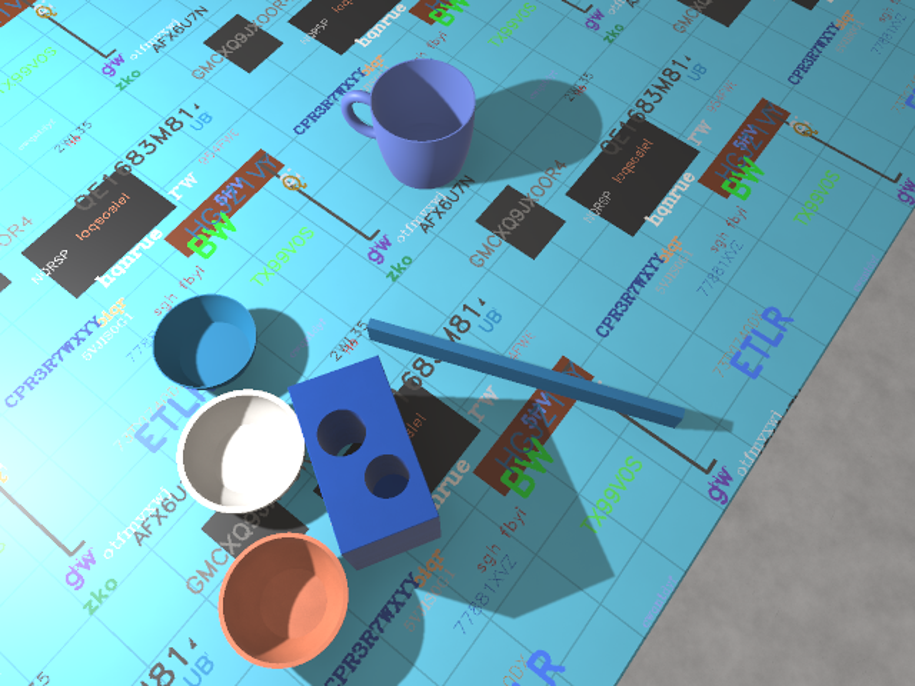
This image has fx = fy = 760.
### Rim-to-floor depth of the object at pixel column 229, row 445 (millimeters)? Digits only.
23

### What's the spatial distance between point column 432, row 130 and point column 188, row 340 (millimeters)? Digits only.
280

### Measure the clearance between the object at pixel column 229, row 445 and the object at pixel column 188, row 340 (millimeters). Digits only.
7

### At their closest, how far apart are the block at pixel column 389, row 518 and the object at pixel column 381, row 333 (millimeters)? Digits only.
39

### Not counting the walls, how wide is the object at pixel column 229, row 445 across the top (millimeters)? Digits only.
82

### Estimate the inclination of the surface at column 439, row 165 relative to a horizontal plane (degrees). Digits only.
85

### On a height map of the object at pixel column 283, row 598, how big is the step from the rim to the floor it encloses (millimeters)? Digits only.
35

